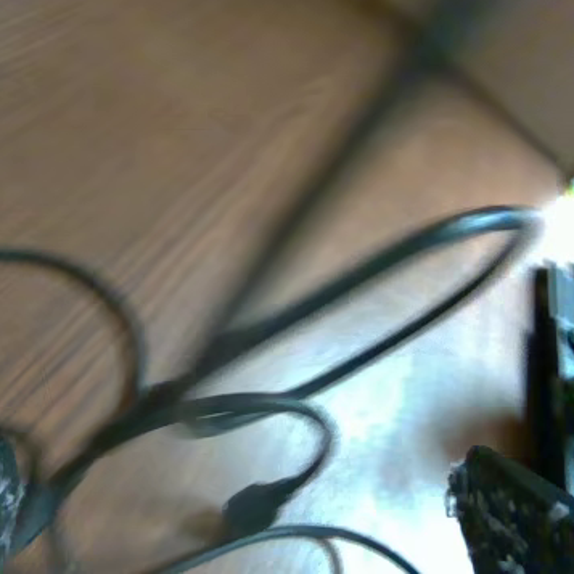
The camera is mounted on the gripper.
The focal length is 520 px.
Ignore everything else; how wide is the small black plug @ x=256, y=502, in millimeters? No need to be exact. Spell it out.
Answer: twenty-three millimetres
